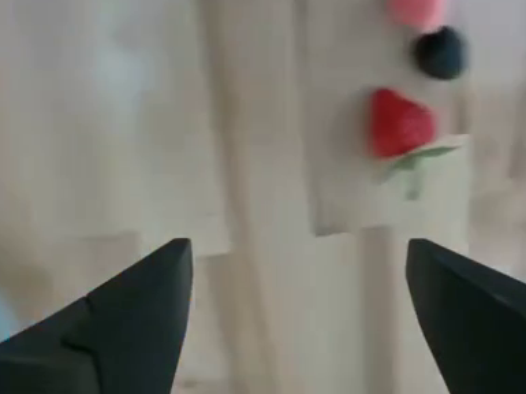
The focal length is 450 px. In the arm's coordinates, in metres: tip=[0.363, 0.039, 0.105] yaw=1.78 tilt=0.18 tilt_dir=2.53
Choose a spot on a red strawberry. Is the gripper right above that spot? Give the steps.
Red strawberry: pixel (399, 122)
Going straight down, the gripper lands at: (259, 162)
Offset right in the picture ≈ 0.066 m
Offset up in the picture ≈ 0.022 m
Picture right, in the arm's axes = (cos(yaw), sin(yaw)) = (cos(1.78), sin(1.78)) = (-0.208, 0.978)
Picture up, in the arm's axes = (-sin(yaw), cos(yaw)) = (-0.978, -0.208)
Move = offset right · picture right + offset up · picture up = 0.066 · (-0.208, 0.978) + 0.022 · (-0.978, -0.208) = (-0.035, 0.060) m
Goal = tip + move = (0.363, 0.039) + (-0.035, 0.060) = (0.328, 0.099) m
Length of the move = √((-0.035)² + 0.060²) = 0.069 m
Lined up (within 0.02 m)? 0.069 ≥ 0.02, so no
